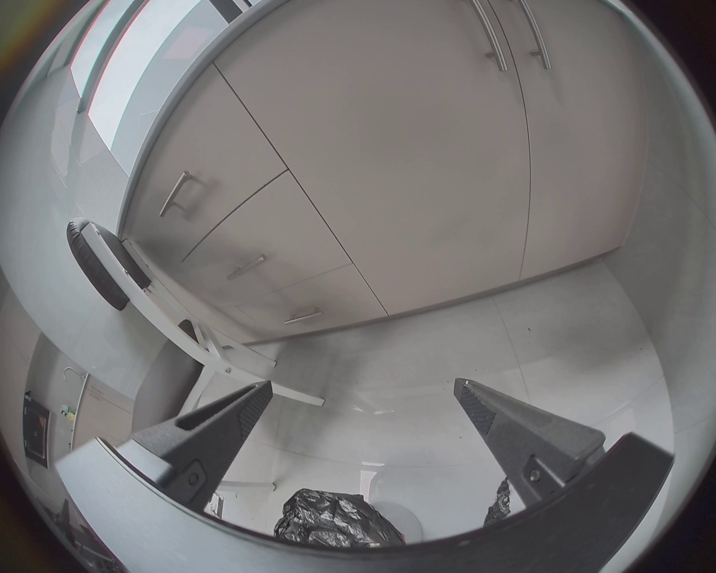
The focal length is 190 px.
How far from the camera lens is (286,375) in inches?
28.85

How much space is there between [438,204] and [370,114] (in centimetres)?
17.7

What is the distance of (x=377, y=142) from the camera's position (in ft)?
0.767

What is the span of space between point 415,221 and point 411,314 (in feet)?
1.300

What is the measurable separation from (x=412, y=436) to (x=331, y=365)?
36.8 cm

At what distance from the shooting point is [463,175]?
0.256 m

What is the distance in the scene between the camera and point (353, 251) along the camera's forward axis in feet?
1.278

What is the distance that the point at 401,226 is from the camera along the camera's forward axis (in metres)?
0.339

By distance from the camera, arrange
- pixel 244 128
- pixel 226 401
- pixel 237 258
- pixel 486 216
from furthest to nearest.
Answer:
pixel 237 258 > pixel 486 216 > pixel 244 128 > pixel 226 401

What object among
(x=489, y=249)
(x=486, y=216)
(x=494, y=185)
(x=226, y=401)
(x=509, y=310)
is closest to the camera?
(x=226, y=401)

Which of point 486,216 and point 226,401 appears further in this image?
point 486,216

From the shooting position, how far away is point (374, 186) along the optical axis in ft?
0.937

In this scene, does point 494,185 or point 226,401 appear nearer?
point 226,401

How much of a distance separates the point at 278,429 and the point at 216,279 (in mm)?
568

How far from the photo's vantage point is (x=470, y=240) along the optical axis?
34.7cm

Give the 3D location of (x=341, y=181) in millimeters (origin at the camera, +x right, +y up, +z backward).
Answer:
(-28, 166, -282)

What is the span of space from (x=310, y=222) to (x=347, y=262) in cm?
11.8

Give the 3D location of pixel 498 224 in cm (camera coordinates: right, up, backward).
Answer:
(26.9, 12.0, -31.1)

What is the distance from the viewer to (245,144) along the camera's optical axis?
23.0 cm

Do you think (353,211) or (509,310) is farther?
(509,310)

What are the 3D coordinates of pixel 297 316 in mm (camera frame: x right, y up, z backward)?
(-193, -94, -595)

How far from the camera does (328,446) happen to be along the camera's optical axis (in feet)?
1.579

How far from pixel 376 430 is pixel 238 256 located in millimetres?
583
